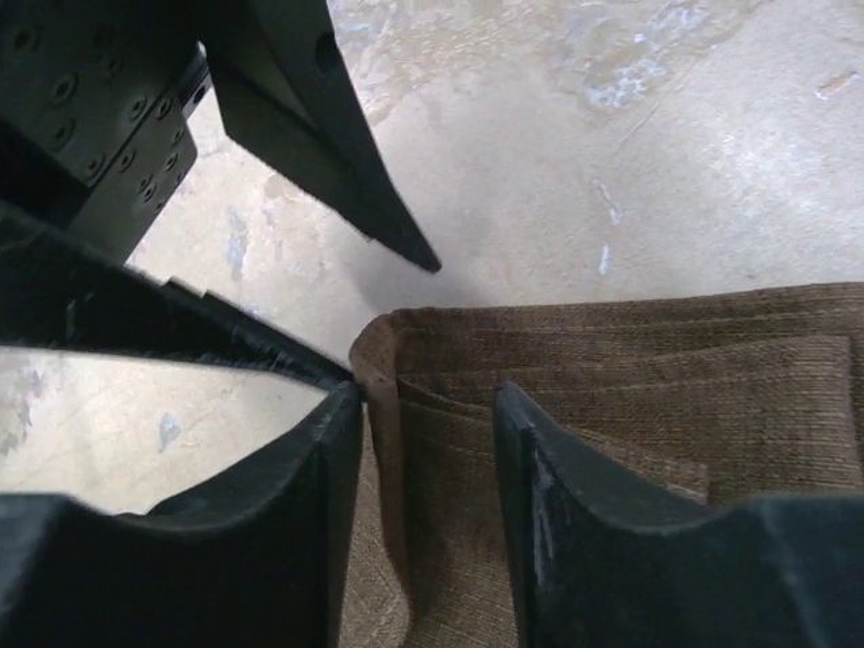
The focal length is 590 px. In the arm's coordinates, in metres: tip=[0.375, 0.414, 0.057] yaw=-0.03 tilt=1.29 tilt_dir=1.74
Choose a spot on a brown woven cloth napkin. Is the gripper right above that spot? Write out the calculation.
Brown woven cloth napkin: at (766, 390)
Where the gripper would land: (491, 414)
Gap right in the image ≈ 0.073 m
Gap up in the image ≈ -0.002 m
Image right, in the arm's axes = (cos(yaw), sin(yaw)) = (cos(-0.03), sin(-0.03)) = (1.000, -0.030)
Image up, in the arm's axes = (-sin(yaw), cos(yaw)) = (0.030, 1.000)
Move = gap right · image right + gap up · image up = 0.073 · (1.000, -0.030) + (-0.002) · (0.030, 1.000) = (0.073, -0.004) m
Target = tip + move = (0.375, 0.414) + (0.073, -0.004) = (0.448, 0.410) m
Length of the move = √(0.073² + (-0.004)²) = 0.073 m
Lined up (within 0.02 m)? 0.073 ≥ 0.02, so no
